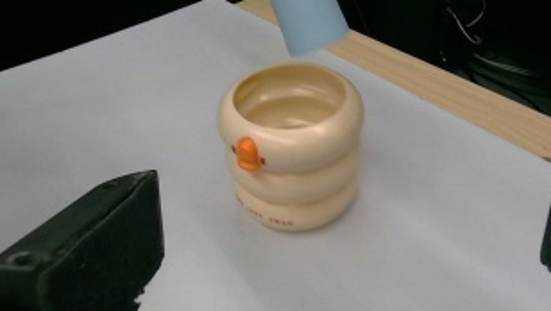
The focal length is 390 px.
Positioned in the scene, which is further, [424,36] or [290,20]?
[424,36]

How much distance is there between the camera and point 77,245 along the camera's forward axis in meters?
0.064

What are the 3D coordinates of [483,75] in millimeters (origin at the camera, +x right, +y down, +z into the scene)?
(872, -334, 1546)

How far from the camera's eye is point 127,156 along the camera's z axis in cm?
38.5

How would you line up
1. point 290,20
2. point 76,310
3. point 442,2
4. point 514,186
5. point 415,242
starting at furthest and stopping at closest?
point 442,2, point 514,186, point 415,242, point 290,20, point 76,310

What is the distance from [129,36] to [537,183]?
531 mm

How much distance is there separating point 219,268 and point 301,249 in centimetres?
6.2

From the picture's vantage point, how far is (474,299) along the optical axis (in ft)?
0.826

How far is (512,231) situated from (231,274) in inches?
8.53

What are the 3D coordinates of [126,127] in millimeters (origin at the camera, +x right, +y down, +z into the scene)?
(-152, -29, 416)

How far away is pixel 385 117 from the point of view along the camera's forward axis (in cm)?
39.5

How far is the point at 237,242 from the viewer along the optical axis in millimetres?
304

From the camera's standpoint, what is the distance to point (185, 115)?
425 mm

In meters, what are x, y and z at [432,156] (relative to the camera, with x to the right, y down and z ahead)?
(0.146, 0.001, 0.349)

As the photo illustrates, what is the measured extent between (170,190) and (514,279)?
0.917 ft

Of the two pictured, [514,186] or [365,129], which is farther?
[365,129]

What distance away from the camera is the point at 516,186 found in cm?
31.5

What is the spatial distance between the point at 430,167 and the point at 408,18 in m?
1.188

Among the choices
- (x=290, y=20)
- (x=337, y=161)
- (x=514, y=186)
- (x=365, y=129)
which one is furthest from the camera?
(x=365, y=129)

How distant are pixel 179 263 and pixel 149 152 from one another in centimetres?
13.3

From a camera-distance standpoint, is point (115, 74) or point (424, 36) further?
point (424, 36)

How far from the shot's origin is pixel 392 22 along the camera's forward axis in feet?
4.576

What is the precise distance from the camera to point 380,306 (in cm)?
25.6
